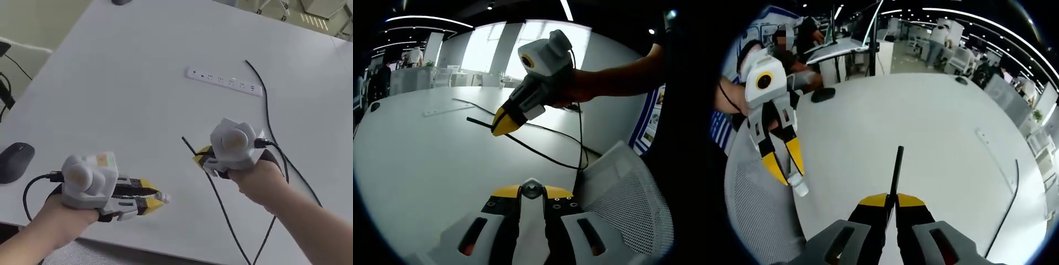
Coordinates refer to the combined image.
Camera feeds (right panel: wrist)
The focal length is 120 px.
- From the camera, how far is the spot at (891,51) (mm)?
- 1524 millimeters.
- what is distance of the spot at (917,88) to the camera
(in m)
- 0.468 meters.
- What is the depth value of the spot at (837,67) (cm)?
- 111.2 centimeters.
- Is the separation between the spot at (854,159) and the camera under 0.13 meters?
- No.
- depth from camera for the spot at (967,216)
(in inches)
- 6.9 inches.
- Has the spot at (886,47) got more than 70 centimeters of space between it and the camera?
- Yes.
